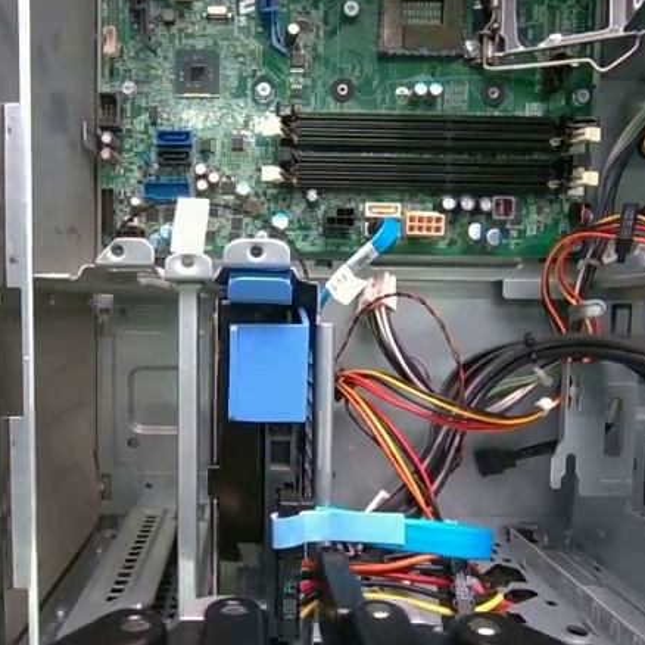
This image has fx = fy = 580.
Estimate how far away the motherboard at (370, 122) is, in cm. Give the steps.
True size ≈ 23.3 cm
Endpoints: (97, 122), (589, 122)
Size in pixels = 589 - 97 = 492 px
Depth = focal length * true size / size in pixels = 580 * 23.3 / 492 = 27.5 cm
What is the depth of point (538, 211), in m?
0.29
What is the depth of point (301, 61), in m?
0.28
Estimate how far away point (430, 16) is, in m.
0.28
